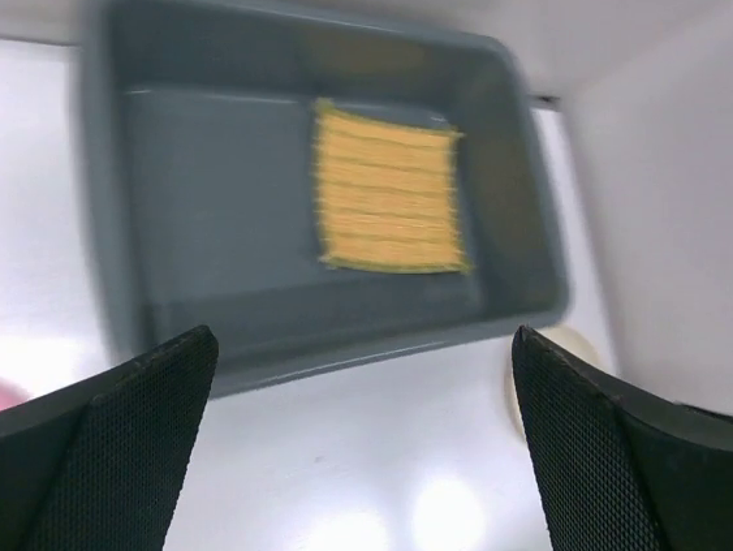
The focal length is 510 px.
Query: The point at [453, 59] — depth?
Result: The range from the camera to the point at [453, 59] is 64.1 cm.
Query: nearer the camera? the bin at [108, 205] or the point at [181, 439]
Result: Of the bin at [108, 205] and the point at [181, 439], nearest the camera position is the point at [181, 439].
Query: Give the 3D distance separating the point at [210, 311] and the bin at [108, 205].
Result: The actual distance between the point at [210, 311] and the bin at [108, 205] is close to 18.9 cm.
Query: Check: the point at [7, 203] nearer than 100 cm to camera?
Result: yes
